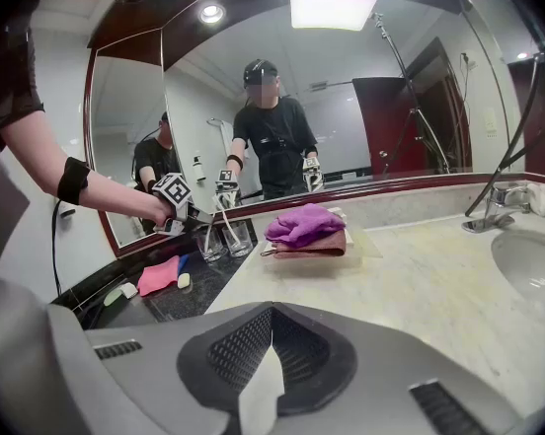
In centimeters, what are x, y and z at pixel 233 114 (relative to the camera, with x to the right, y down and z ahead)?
(-46.1, -122.0, 154.7)

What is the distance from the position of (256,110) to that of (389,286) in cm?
114.6

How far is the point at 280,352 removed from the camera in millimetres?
83

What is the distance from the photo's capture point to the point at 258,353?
0.249 ft

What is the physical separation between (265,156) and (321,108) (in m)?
1.842

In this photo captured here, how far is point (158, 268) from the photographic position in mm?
420

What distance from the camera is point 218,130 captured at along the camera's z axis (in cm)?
124.9

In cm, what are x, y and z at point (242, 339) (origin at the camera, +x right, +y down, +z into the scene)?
(-1.7, 6.6, 6.4)

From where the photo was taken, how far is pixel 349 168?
2.241 m

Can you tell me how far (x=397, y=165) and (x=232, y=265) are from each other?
1855mm

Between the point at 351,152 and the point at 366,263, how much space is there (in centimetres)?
246.2

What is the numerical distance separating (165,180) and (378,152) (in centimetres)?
180.6

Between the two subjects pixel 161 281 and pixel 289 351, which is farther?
pixel 161 281

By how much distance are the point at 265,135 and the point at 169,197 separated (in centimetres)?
83.4

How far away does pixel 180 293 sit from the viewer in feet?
1.022

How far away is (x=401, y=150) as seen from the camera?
1.225 metres

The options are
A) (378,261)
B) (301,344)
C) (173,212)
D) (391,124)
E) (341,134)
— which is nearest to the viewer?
(301,344)

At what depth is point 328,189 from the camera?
0.406 meters

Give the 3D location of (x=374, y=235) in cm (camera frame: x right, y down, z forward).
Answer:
(27.9, 4.6, 35.5)

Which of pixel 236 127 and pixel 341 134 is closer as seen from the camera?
pixel 236 127

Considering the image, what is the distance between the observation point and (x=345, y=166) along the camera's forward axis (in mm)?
2245

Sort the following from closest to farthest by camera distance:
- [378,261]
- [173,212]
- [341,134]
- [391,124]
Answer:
1. [378,261]
2. [173,212]
3. [391,124]
4. [341,134]

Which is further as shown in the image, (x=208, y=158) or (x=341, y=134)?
(x=341, y=134)
